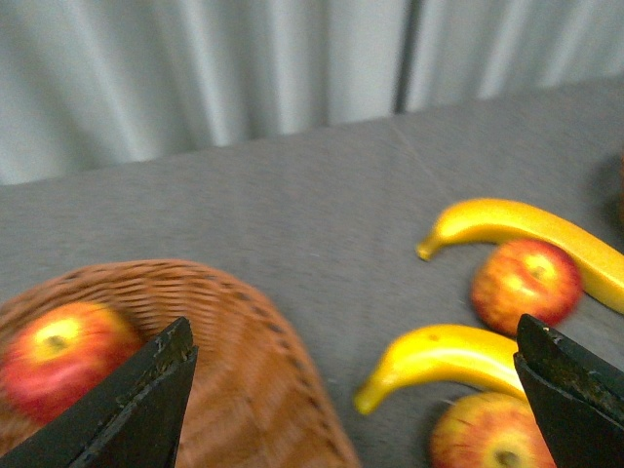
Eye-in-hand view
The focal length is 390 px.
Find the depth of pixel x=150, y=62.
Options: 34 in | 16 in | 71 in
16 in
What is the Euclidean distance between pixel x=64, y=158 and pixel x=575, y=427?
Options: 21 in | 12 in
21 in
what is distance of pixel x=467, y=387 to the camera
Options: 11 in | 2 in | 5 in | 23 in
11 in
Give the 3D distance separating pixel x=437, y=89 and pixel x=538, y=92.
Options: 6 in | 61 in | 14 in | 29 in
6 in
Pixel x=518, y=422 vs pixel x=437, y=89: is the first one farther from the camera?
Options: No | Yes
No
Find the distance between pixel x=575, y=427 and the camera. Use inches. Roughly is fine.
3 in
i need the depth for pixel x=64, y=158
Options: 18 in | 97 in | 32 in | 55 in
18 in
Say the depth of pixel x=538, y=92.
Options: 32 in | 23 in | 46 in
23 in
